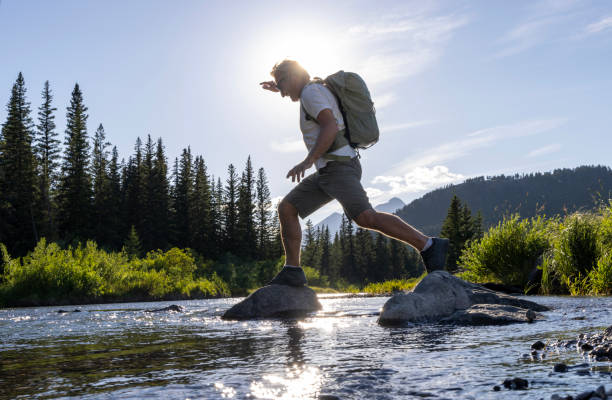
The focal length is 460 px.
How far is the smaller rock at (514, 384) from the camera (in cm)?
183.8
